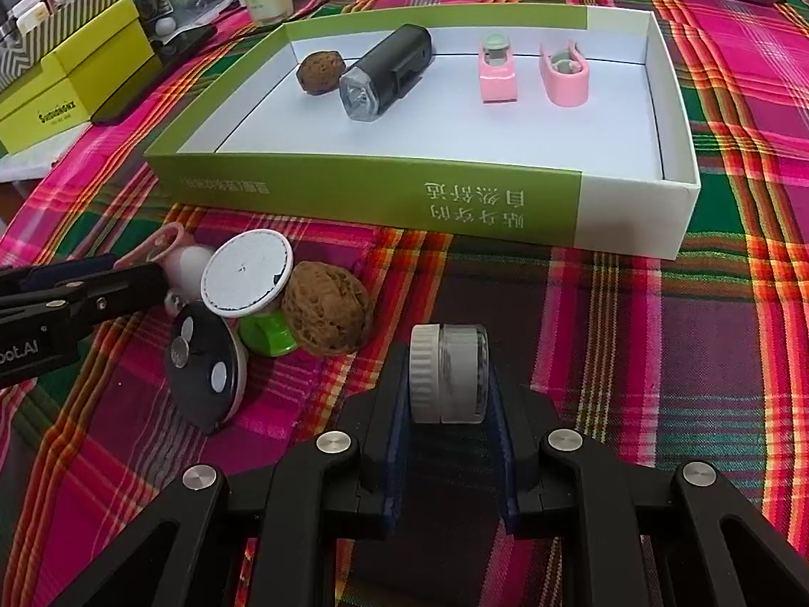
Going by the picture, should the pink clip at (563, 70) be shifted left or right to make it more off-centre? right
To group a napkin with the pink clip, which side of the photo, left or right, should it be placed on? right
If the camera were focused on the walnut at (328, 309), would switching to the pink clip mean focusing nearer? no
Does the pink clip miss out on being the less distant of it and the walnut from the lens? yes
